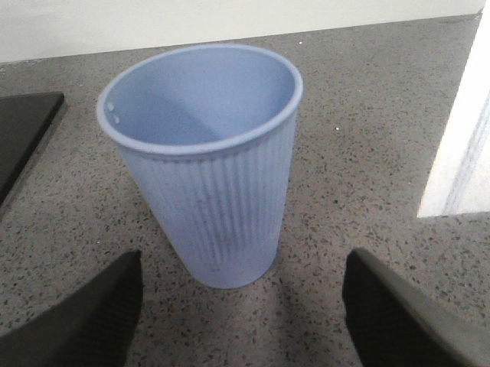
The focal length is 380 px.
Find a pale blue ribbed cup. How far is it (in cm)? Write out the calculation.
Position in the image: (200, 118)
Endpoints: (171, 51), (279, 231)
Size in the image = √((279 − 171)² + (231 − 51)²) = 210 px
True size ≈ 10.1 cm
Depth = focal length × true size ÷ size in the image = 380 × 10.1 ÷ 210 = 18.3 cm
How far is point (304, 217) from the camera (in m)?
0.236
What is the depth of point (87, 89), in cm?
38.2
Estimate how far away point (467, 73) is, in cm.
35.1
